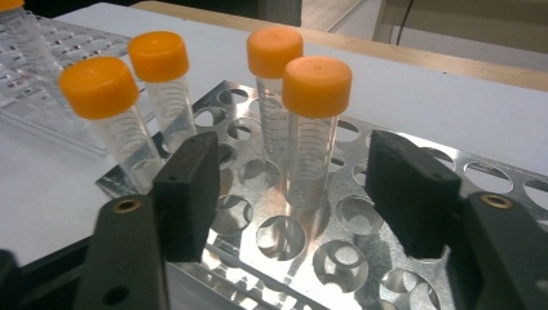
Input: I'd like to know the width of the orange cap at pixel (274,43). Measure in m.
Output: 0.019m.
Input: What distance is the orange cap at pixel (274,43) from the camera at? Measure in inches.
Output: 3.9in.
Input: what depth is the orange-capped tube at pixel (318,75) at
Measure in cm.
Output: 8.2cm.
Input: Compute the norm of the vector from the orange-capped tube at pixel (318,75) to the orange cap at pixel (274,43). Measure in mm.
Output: 27mm.
